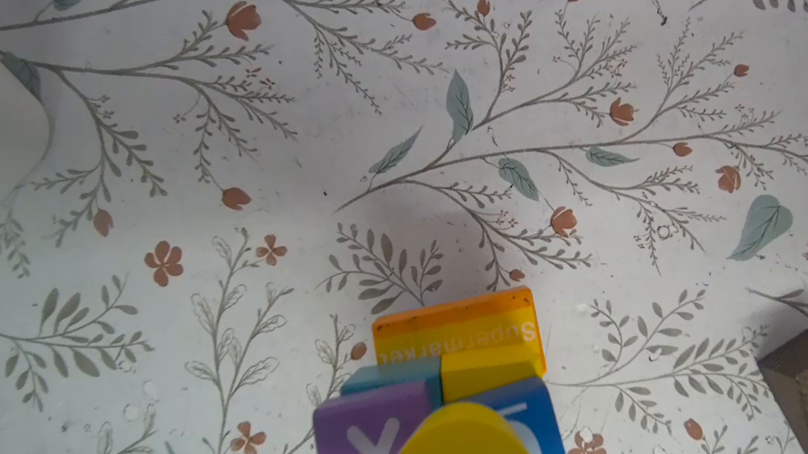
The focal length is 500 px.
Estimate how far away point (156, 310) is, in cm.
21.5
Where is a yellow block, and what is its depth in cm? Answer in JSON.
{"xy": [489, 322], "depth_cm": 17.5}
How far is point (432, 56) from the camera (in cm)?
22.5
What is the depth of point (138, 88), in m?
0.220
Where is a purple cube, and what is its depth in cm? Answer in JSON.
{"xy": [364, 424], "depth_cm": 12.9}
